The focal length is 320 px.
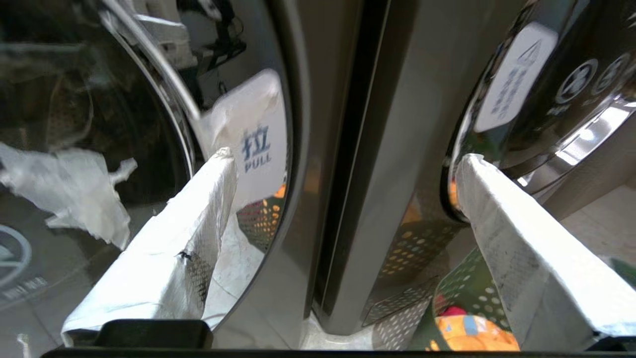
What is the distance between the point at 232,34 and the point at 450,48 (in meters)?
0.17

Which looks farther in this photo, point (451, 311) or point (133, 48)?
point (451, 311)

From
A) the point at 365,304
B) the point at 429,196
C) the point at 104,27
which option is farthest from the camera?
the point at 365,304

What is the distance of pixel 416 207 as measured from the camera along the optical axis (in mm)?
383

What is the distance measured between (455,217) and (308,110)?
0.31m

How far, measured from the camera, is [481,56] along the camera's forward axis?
25.6 cm

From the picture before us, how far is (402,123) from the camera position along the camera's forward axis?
0.29 m

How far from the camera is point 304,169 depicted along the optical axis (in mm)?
248

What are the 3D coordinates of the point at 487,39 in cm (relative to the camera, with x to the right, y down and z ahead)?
(13.1, -11.0, 24.6)

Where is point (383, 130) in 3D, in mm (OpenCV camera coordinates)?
(60, -47, 292)

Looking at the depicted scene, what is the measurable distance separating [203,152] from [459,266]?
54.2 centimetres

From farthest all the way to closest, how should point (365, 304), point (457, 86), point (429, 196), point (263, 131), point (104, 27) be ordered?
point (365, 304)
point (429, 196)
point (457, 86)
point (263, 131)
point (104, 27)

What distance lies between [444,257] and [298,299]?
0.922ft

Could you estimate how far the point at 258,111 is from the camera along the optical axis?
7.35 inches

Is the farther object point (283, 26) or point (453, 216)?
point (453, 216)

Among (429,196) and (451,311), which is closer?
(429,196)

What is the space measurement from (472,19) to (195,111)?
20.6cm

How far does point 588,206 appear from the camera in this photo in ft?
3.31

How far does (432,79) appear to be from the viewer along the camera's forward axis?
262mm

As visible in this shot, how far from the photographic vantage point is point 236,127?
0.601 ft

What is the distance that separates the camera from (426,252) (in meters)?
0.51

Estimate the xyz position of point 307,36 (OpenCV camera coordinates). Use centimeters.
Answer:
(-0.5, -8.1, 17.7)

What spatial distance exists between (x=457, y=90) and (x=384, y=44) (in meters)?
0.08
